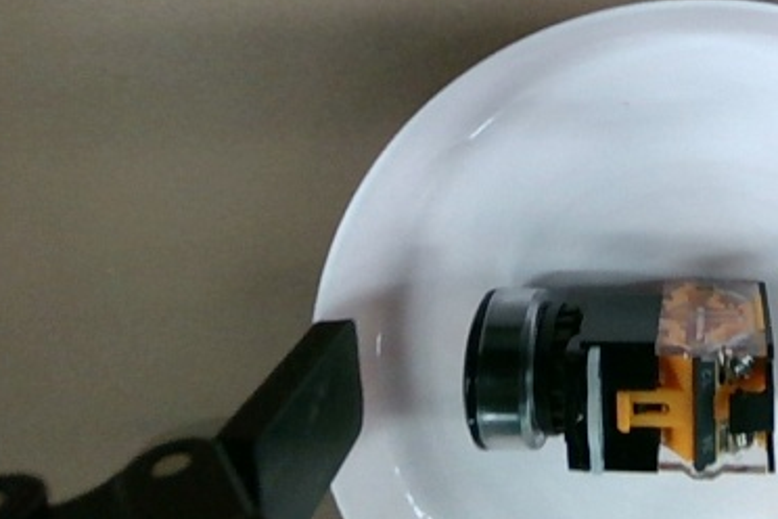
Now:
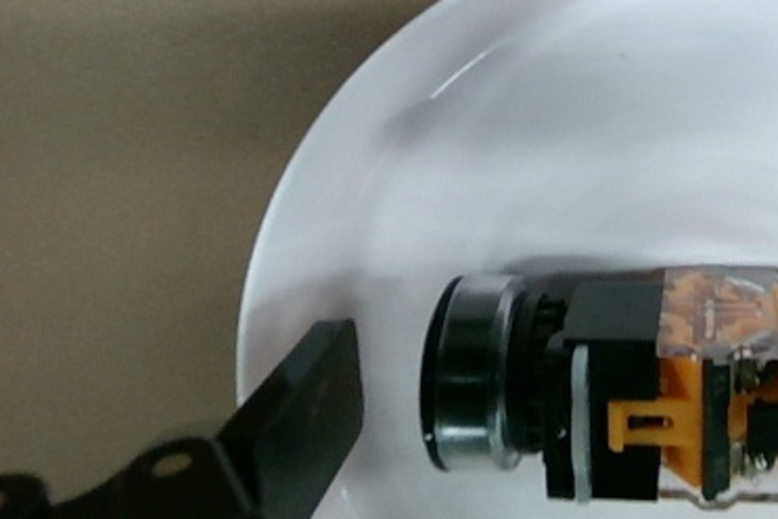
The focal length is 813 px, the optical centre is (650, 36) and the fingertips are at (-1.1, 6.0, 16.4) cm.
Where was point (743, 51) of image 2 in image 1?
[727, 99]
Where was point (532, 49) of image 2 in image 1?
[550, 99]
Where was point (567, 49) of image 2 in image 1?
[579, 99]
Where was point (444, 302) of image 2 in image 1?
[481, 311]
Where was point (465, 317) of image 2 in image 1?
[499, 323]
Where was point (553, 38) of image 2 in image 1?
[567, 90]
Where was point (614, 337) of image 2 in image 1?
[621, 339]
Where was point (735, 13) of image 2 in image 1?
[720, 68]
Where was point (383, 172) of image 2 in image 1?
[429, 202]
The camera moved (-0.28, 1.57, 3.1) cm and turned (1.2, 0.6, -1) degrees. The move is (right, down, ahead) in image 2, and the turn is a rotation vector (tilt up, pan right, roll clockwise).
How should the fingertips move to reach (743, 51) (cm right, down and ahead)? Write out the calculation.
Same point in image 1: (727, 99)
Lens distortion: small
With the camera's turn undone = (727, 99) rotated by (-1.2, -0.6, 1) degrees = (717, 117)
Parallax in y = 117 - 51 = 66 px
Pixels from centre = 117 - 36 = 81 px
Depth = (focal length * move down - pixels from centre * move ahead) / parallax = (813 * 1.57 - 81 * 3.1) / 66 = (1276.41 - 251.1) / 66 = 1025.31 / 66 = 15.5 cm
Right of the camera = (x - centre x) * depth / focal length = (743 - 650) * 15.5 / 813 = 1.8 cm
Down from the camera = (y - centre y) * depth / focal length = (51 - 36) * 15.5 / 813 = 0.3 cm
Offset = (right, down, depth) - fingertips = (1.8, 0.3, 15.5) - (-1.1, 6.0, 16.4) = (2.9, -5.7, -0.9) cm
Between the fingers? no
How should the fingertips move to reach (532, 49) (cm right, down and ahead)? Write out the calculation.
Same point in image 1: (550, 99)
Lens distortion: small
With the camera's turn undone = (550, 99) rotated by (-1.2, -0.6, 1) degrees = (540, 114)
Parallax in y = 114 - 49 = 65 px
Pixels from centre = 114 - 36 = 78 px
Depth = (focal length * move down - pixels from centre * move ahead) / parallax = (813 * 1.57 - 78 * 3.1) / 65 = (1276.41 - 241.8) / 65 = 1034.61 / 65 = 15.9 cm
Right of the camera = (x - centre x) * depth / focal length = (532 - 650) * 15.9 / 813 = -2.3 cm
Down from the camera = (y - centre y) * depth / focal length = (49 - 36) * 15.9 / 813 = 0.3 cm
Offset = (right, down, depth) - fingertips = (-2.3, 0.3, 15.9) - (-1.1, 6.0, 16.4) = (-1.2, -5.7, -0.5) cm
Between the fingers? no
